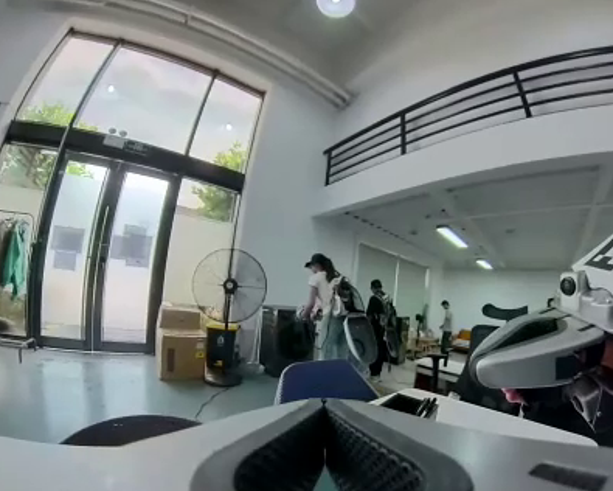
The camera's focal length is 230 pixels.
In the depth comparison of the surface at [387, 314] and the surface at [114, 379], the closer one is the surface at [114, 379].
Taking depth into account, the surface at [114, 379] and the surface at [387, 314] are 13.0 feet apart.
The surface at [474, 117] is at a depth of 7.5 feet.
The 3D distance between the surface at [309, 350] and the surface at [162, 362] comes to 6.1 feet.
Of the surface at [309, 350] and the surface at [342, 80], the lower depth value goes to the surface at [309, 350].
